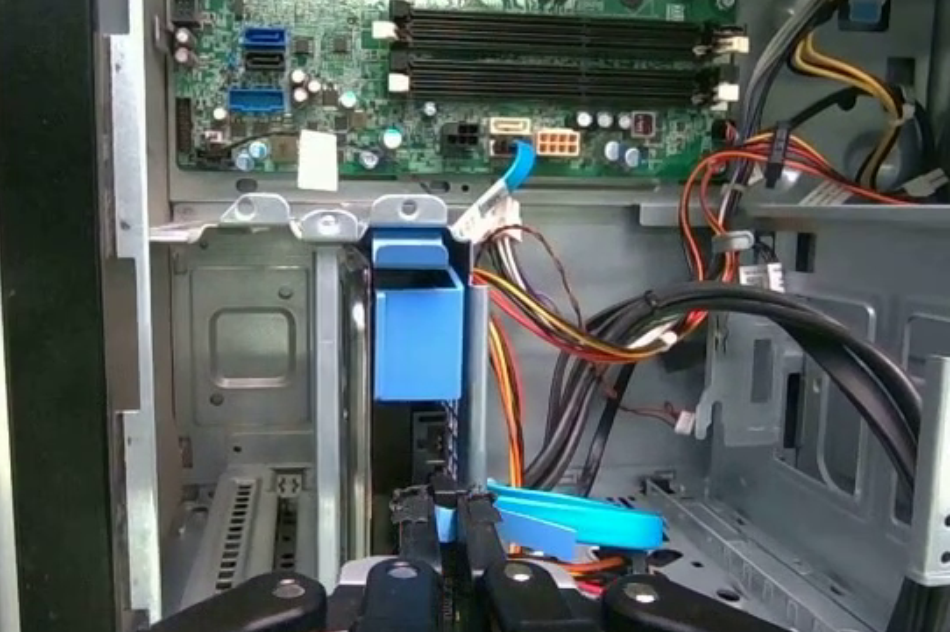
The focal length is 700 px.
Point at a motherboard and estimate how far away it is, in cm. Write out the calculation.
Pixel: (426, 4)
Edges: (169, 13), (735, 13)
Size in the image = 735 - 169 = 566 px
Physical size: about 24.7 cm
Distance = focal length * physical size / size in the image = 700 * 24.7 / 566 = 30.5 cm
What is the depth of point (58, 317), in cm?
13.6
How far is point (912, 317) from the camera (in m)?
0.221
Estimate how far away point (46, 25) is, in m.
0.130
